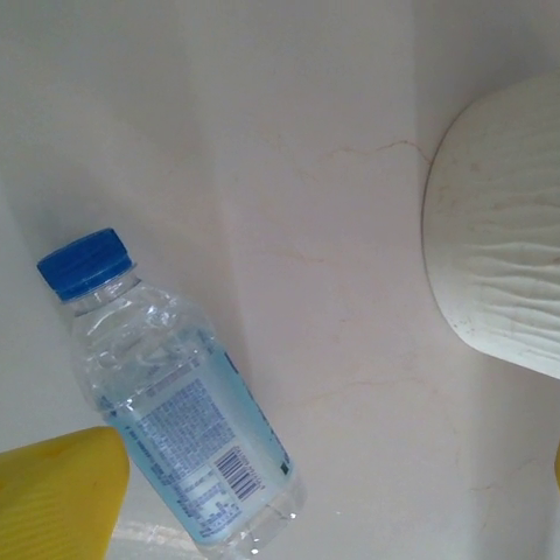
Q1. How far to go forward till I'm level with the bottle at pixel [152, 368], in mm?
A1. 80

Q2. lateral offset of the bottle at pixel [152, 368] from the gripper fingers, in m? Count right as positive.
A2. -0.075

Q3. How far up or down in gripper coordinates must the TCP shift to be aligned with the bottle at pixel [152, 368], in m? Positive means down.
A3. 0.040

